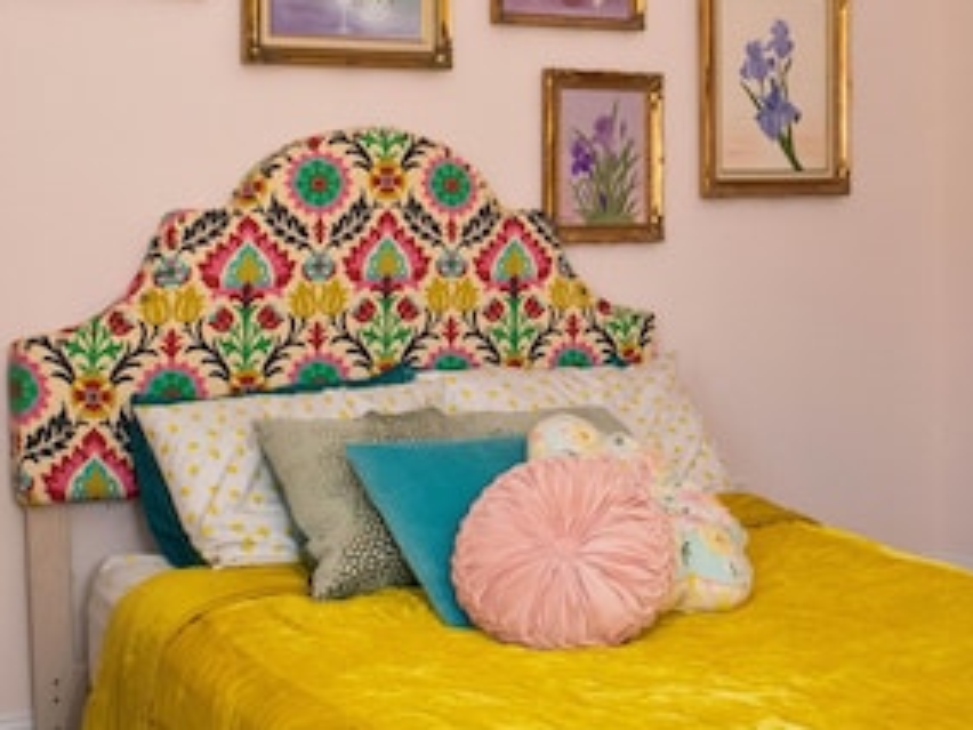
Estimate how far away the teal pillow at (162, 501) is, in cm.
309.8
